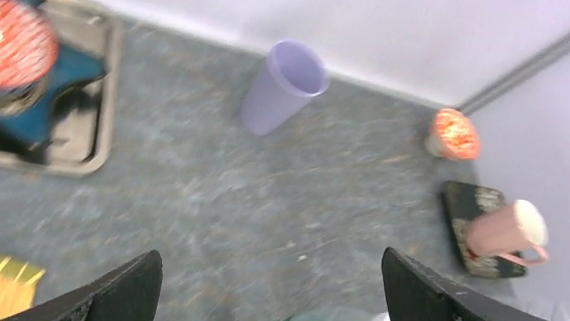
The distance from the camera to the pink mug at (504, 231) is 26.9 inches.
Measured end to end, the purple cup at (280, 100) is approximately 5.5 inches.
A grasp on the purple cup at (280, 100) requires a jaw opening of about 2.8 inches.
The camera is separated from the purple cup at (280, 100) by 20.4 inches.
The estimated distance from the purple cup at (280, 100) to the pink mug at (504, 231) is 18.1 inches.
